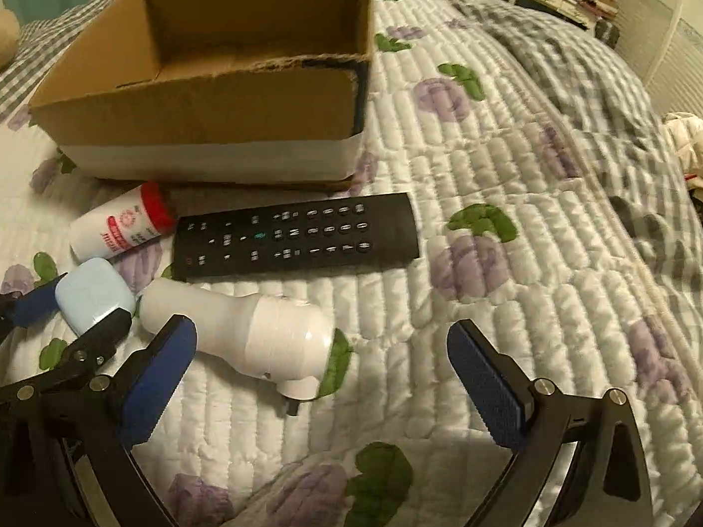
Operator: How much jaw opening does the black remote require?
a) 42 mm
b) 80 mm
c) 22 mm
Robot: a)
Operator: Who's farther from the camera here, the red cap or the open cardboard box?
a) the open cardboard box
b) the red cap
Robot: b)
